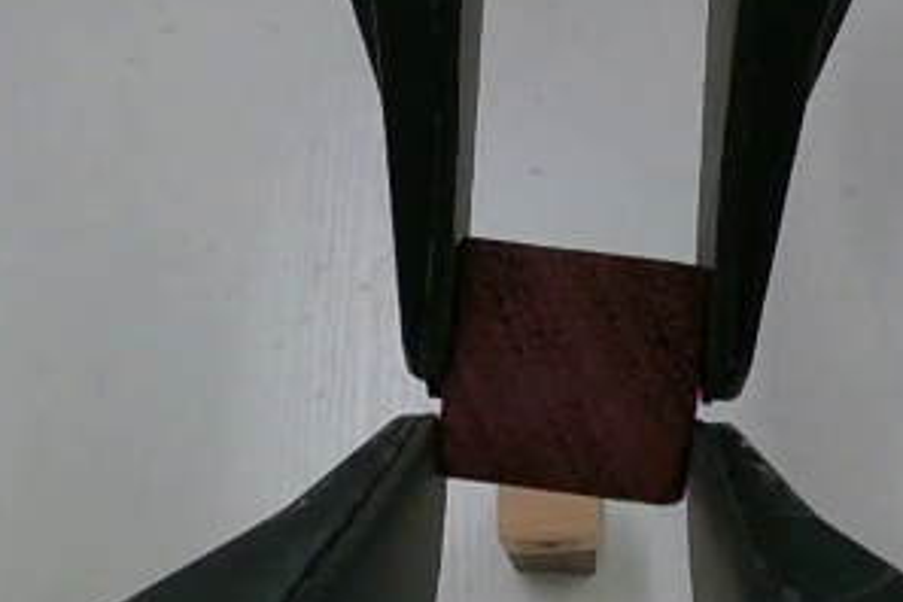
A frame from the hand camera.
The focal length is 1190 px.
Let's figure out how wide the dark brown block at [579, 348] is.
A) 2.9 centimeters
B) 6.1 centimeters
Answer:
A
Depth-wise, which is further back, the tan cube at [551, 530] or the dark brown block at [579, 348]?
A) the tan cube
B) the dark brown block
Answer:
A
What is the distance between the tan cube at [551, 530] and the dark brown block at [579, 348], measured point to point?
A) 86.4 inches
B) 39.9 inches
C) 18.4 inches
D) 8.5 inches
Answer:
D
